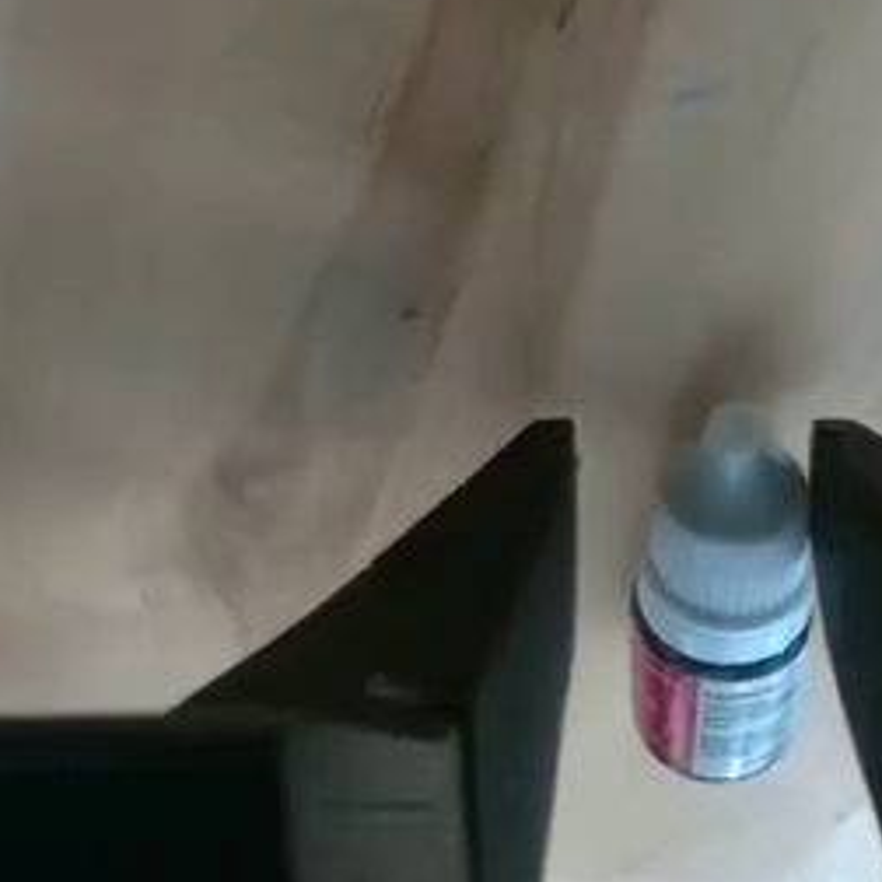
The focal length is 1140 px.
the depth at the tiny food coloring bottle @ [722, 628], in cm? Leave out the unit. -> 11
